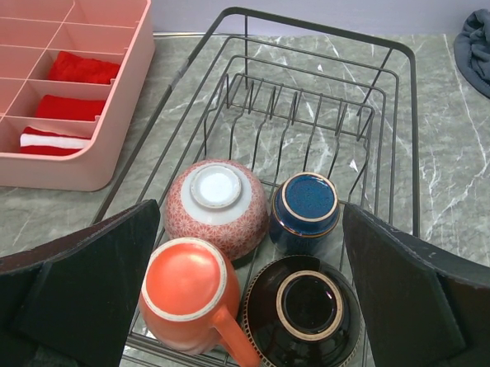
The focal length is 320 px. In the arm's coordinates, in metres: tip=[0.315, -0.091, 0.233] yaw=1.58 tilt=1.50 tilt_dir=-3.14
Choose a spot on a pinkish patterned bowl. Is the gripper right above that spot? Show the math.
Pinkish patterned bowl: at (217, 204)
Spot straight below the gripper: (240, 291)
Offset right in the picture ≈ -0.026 m
Offset up in the picture ≈ 0.077 m
Picture right, in the arm's axes = (cos(yaw), sin(yaw)) = (cos(1.58), sin(1.58)) = (-0.009, 1.000)
Picture up, in the arm's axes = (-sin(yaw), cos(yaw)) = (-1.000, -0.009)
Move = offset right × picture right + offset up × picture up = -0.026 × (-0.009, 1.000) + 0.077 × (-1.000, -0.009) = (-0.077, -0.027) m
New position = tip + move = (0.315, -0.091) + (-0.077, -0.027) = (0.238, -0.118) m
Length of the move = √((-0.077)² + (-0.027)²) = 0.082 m
Lined up (within 0.02 m)? 0.082 ≥ 0.02, so no
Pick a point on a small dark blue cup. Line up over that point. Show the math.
Small dark blue cup: at (305, 204)
Spot straight below the gripper: (240, 291)
Offset right in the picture ≈ 0.052 m
Offset up in the picture ≈ 0.071 m
Picture right, in the arm's axes = (cos(yaw), sin(yaw)) = (cos(1.58), sin(1.58)) = (-0.009, 1.000)
Picture up, in the arm's axes = (-sin(yaw), cos(yaw)) = (-1.000, -0.009)
Move = offset right × picture right + offset up × picture up = 0.052 × (-0.009, 1.000) + 0.071 × (-1.000, -0.009) = (-0.071, 0.051) m
New position = tip + move = (0.315, -0.091) + (-0.071, 0.051) = (0.244, -0.040) m
Length of the move = √((-0.071)² + 0.051²) = 0.087 m
Lined up before the move (within 0.02 m)? 0.087 ≥ 0.02, so no
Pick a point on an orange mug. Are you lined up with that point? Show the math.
Orange mug: at (190, 298)
Spot straight below the gripper: (240, 291)
Offset right in the picture ≈ -0.034 m
Offset up in the picture ≈ -0.019 m
Picture right, in the arm's axes = (cos(yaw), sin(yaw)) = (cos(1.58), sin(1.58)) = (-0.009, 1.000)
Picture up, in the arm's axes = (-sin(yaw), cos(yaw)) = (-1.000, -0.009)
Move = offset right × picture right + offset up × picture up = -0.034 × (-0.009, 1.000) + (-0.019) × (-1.000, -0.009) = (0.019, -0.034) m
New position = tip + move = (0.315, -0.091) + (0.019, -0.034) = (0.334, -0.125) m
Length of the move = √(0.019² + (-0.034)²) = 0.039 m
Lined up (within 0.02 m)? 0.039 ≥ 0.02, so no
